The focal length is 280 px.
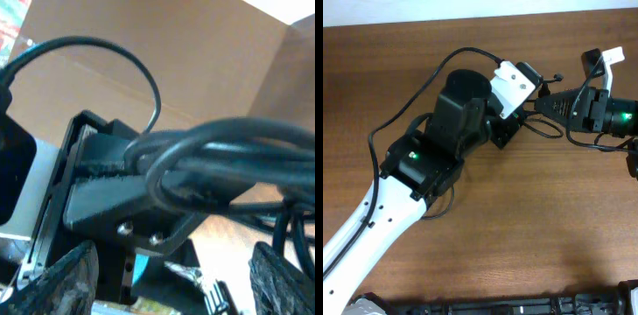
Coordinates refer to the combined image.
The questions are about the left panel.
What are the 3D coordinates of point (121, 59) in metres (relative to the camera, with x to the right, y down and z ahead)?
(-0.113, -0.309, 0.898)

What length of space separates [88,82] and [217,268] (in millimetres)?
673

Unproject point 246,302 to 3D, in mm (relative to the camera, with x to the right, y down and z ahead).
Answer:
(184, 296, 569)

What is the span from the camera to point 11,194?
12.6 centimetres

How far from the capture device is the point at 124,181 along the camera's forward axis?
4.90 inches

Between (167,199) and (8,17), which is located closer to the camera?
(167,199)

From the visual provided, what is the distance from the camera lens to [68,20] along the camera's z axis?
0.870 meters

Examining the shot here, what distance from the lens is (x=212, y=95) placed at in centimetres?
94.6

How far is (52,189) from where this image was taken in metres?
0.146

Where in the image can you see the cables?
(246, 153)

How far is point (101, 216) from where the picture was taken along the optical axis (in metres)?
0.122

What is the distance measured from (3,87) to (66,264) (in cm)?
9.1

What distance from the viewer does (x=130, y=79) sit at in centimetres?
91.4

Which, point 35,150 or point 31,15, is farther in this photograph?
point 31,15

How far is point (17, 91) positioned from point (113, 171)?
2.941ft

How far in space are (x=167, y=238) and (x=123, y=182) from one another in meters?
0.041

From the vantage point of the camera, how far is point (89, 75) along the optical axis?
35.60 inches

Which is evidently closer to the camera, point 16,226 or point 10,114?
point 16,226
